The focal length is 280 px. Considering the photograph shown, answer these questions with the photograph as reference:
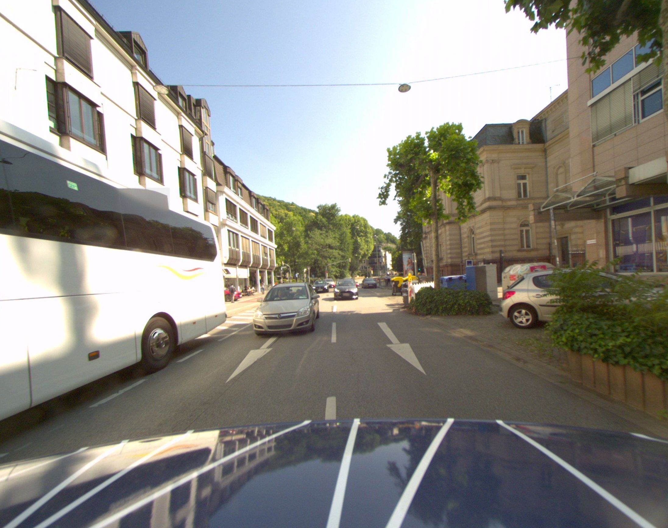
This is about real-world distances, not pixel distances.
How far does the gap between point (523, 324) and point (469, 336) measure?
52.0 inches

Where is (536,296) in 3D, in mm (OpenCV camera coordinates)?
(5035, 796, 6395)

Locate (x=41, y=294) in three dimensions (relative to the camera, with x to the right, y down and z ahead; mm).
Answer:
(-3413, 371, 3577)

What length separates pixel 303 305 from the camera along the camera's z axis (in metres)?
8.39

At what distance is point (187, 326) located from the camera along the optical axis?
6553 millimetres

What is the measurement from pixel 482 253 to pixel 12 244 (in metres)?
28.0

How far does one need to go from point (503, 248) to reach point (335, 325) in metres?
20.6

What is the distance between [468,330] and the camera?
7.60 meters

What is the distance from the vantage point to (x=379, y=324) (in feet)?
30.5

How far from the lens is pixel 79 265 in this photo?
413 centimetres

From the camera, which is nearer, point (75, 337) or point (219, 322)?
point (75, 337)

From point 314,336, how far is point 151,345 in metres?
3.89

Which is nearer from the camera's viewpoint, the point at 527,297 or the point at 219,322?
the point at 527,297

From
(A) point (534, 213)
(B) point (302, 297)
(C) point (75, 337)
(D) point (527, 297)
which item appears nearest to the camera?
(C) point (75, 337)

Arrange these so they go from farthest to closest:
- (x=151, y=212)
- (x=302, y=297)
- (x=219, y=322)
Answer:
1. (x=302, y=297)
2. (x=219, y=322)
3. (x=151, y=212)

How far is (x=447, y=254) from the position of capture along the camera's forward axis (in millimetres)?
30366

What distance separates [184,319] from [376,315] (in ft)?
24.4

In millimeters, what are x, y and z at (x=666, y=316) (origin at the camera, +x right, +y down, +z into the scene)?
(3267, 512, 2408)

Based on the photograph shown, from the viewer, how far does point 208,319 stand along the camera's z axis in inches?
297

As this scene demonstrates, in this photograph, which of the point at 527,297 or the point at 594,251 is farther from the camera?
the point at 594,251

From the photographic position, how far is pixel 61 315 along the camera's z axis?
12.4ft

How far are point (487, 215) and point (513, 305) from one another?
2013cm

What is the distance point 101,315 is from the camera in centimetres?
435
